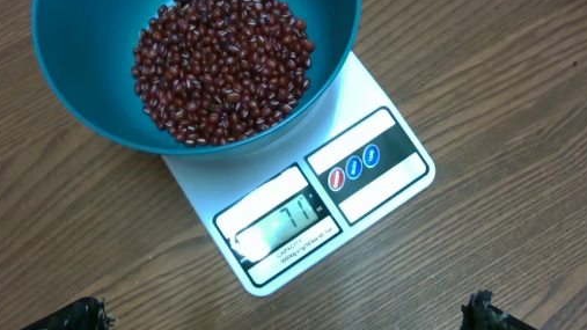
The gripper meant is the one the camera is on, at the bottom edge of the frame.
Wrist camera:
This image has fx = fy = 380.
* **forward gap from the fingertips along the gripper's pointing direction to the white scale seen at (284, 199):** 15.0 centimeters
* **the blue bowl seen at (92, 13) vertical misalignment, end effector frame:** 6.8 centimeters up
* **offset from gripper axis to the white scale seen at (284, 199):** 0.3 centimeters left, 4.5 centimeters down
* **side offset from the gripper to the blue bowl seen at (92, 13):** 11.7 centimeters left
